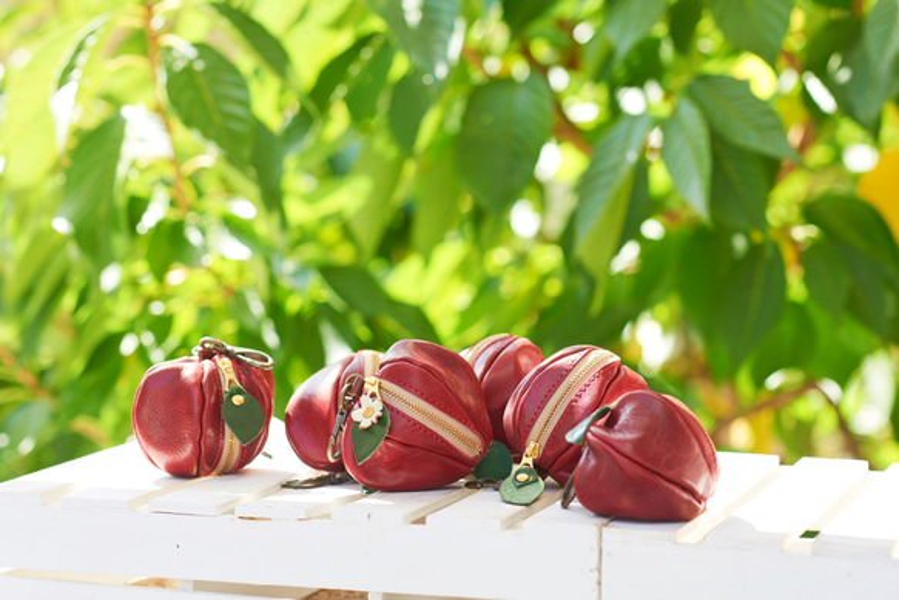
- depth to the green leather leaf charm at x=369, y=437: 0.930 m
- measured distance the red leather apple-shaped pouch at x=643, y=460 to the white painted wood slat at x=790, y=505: 0.109 m
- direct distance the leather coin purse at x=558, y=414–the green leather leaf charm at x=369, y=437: 0.106 m
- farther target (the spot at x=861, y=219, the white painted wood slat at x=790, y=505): The spot at x=861, y=219
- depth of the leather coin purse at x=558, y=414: 0.934 m
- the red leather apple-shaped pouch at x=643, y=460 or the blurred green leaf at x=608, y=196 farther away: The blurred green leaf
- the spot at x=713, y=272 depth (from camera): 1.492 m
